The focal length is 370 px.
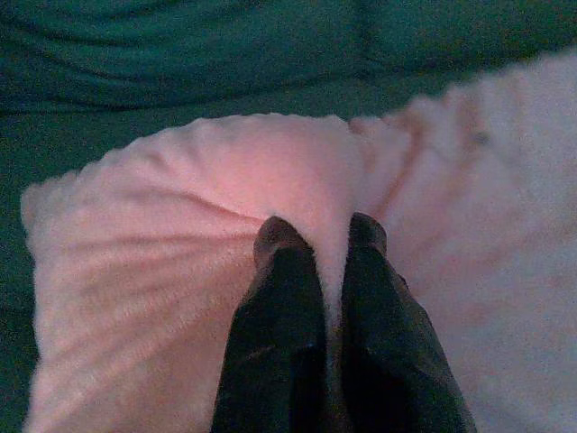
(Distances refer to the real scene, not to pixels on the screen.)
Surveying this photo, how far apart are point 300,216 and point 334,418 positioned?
40mm

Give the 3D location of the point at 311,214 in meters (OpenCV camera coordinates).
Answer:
(0.004, -0.001, 0.080)

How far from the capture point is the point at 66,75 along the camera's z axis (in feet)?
1.276

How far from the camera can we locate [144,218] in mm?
123

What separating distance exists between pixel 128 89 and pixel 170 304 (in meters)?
0.385

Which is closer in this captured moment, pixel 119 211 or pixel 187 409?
pixel 187 409

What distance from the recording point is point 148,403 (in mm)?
81

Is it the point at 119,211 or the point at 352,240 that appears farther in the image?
the point at 119,211

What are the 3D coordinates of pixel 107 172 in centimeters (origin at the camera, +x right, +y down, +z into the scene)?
(-7.4, -1.8, 14.4)

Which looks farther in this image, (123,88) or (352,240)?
(123,88)

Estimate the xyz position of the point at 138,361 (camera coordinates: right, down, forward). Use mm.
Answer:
(-39, 37, 93)

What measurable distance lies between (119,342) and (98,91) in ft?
1.278

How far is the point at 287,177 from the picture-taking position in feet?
0.302

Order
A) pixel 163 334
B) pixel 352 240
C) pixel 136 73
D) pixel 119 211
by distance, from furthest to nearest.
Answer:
pixel 136 73 > pixel 119 211 > pixel 163 334 > pixel 352 240

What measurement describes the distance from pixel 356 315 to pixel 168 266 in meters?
0.072

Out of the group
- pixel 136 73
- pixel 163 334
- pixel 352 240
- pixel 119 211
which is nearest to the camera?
pixel 352 240

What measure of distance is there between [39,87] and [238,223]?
40.6cm

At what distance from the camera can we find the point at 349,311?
2.44 inches

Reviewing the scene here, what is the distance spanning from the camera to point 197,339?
9.2cm

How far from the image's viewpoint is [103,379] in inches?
3.65

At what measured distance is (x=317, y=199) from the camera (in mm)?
82

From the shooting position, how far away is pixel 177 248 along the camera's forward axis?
0.380 feet

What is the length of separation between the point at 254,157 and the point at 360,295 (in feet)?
0.183
